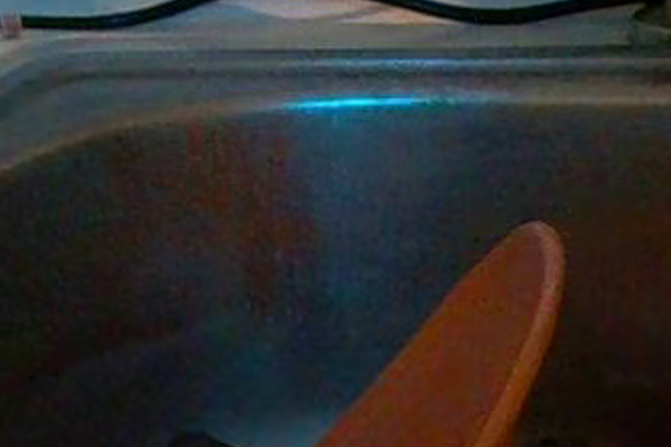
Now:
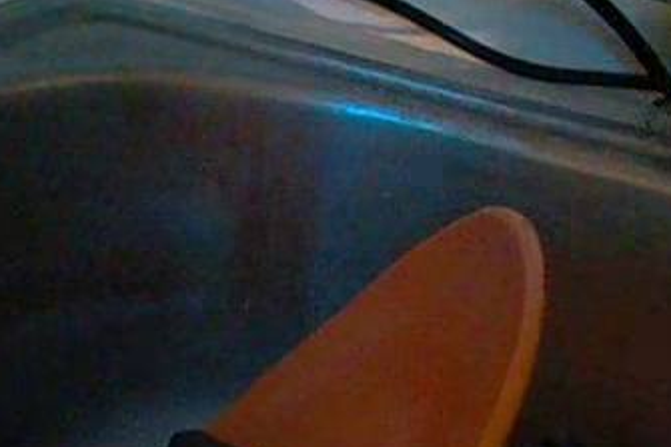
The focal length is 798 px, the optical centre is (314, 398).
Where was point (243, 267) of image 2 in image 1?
[259, 283]
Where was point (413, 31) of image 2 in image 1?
[376, 9]
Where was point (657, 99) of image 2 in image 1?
[638, 11]
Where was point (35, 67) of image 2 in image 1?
[14, 142]
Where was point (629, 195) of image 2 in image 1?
[626, 117]
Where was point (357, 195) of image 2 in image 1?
[352, 186]
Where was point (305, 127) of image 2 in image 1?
[285, 132]
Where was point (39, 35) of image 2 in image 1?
[14, 110]
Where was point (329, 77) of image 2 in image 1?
[298, 77]
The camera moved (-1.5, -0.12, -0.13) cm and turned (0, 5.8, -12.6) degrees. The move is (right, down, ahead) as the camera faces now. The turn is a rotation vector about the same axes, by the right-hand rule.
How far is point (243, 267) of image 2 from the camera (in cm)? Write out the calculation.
Match in image 1: (259, 283)
Lens distortion: small
Corrected for the turn = (259, 283) rotated by (0, -5.8, 12.6) degrees = (205, 264)
Shift in x = 205 - 243 = -38 px
Pixels from centre = 205 - 314 = -109 px
Depth = (focal length · move right - pixels from centre · move ahead) / shift = (798 · (-1.5) - (-109) · (-0.13)) / (-38) = (-1197 - 14.17) / (-38) = -1211.17 / (-38) = 31.9 cm
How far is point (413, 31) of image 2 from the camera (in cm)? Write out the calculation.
Match in image 1: (376, 9)
Lens distortion: small
Corrected for the turn = (376, 9) rotated by (0, -5.8, 12.6) degrees = (378, 26)
Shift in x = 378 - 413 = -35 px
Pixels from centre = 378 - 314 = 64 px
Depth = (focal length · move right - pixels from centre · move ahead) / shift = (798 · (-1.5) - 64 · (-0.13)) / (-35) = (-1197 - (-8.32)) / (-35) = -1188.68 / (-35) = 34.0 cm
